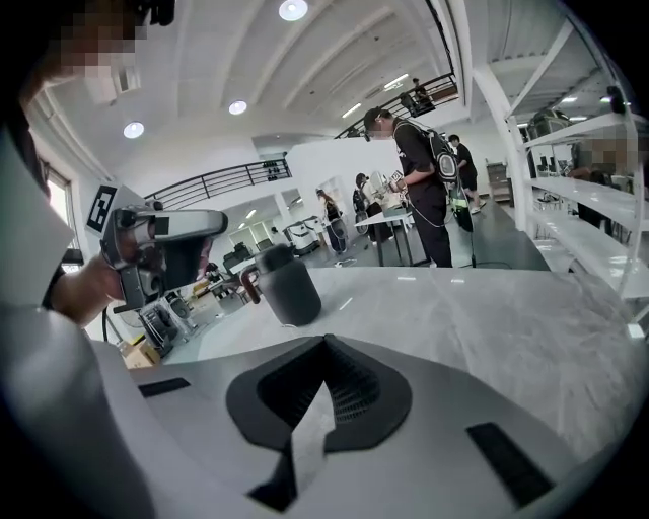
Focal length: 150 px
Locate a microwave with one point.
Microwave not found.
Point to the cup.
(287,284)
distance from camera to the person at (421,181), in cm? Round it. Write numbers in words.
Ninety-eight centimetres.
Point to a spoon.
Not in the image.
